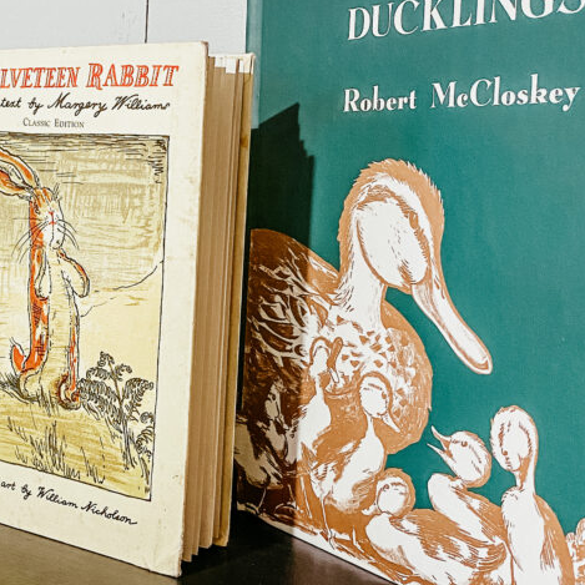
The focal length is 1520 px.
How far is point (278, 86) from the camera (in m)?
0.743
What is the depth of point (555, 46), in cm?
61.1
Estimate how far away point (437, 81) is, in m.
0.657
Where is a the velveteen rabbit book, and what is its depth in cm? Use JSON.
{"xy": [92, 291], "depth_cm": 71.9}
